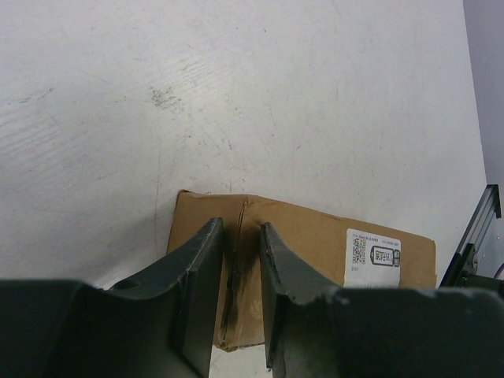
Q1. If the camera swivels sideways, in which direction, right or left, does the white printed label located at (373, 255) get centred before it is lost? Return JSON.
A1. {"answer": "right"}

Q2. When the white printed label located at (373, 255) is dragged toward the photo's centre, which side of it leads, left or right? Return JSON.
A2. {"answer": "left"}

